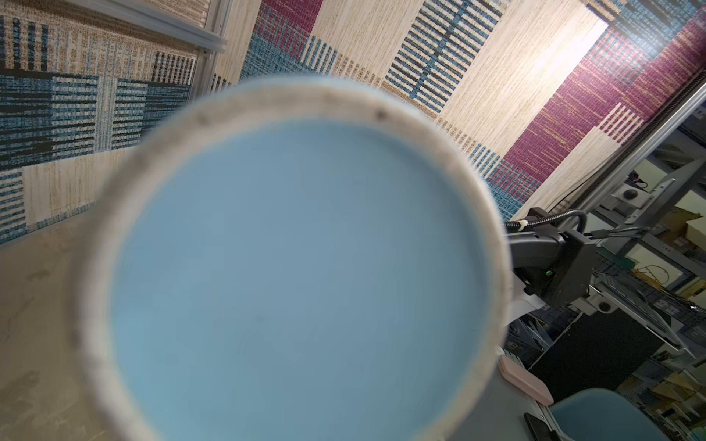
| measured depth of the surface at x=595, y=404 | 1.038 m |
| the surface at x=287, y=65 depth from viewpoint | 0.636 m |
| far object the surface at x=154, y=16 vs the surface at x=65, y=407 | The surface at x=154, y=16 |
| depth order the surface at x=564, y=24 vs the surface at x=509, y=380 - farther | The surface at x=509, y=380 |
